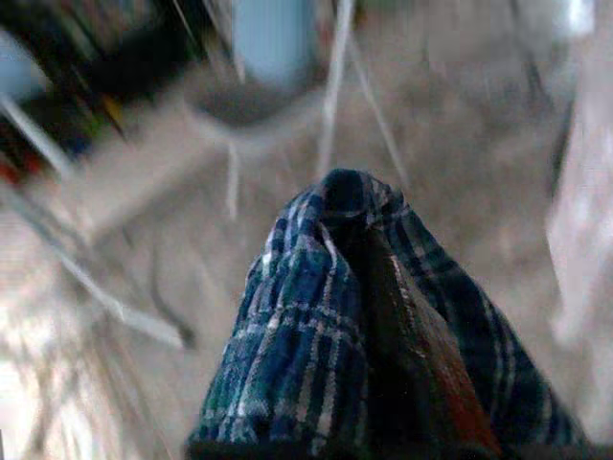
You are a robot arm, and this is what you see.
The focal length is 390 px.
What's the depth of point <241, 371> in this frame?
Close to 6.6cm.
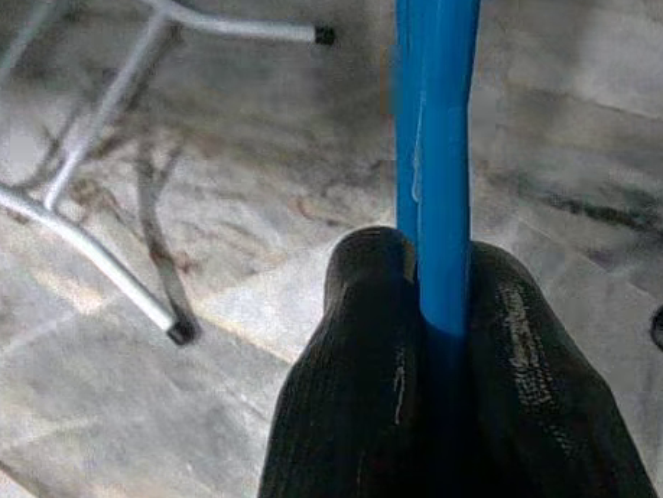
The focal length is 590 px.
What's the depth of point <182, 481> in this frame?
Close to 76.4cm.
